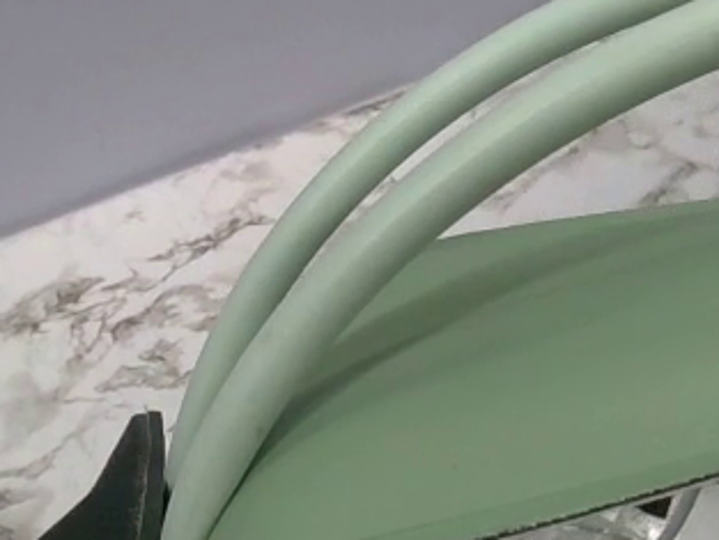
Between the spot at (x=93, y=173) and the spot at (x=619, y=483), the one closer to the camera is the spot at (x=619, y=483).
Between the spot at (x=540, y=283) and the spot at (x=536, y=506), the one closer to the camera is the spot at (x=536, y=506).
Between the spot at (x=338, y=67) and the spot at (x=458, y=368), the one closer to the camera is the spot at (x=458, y=368).
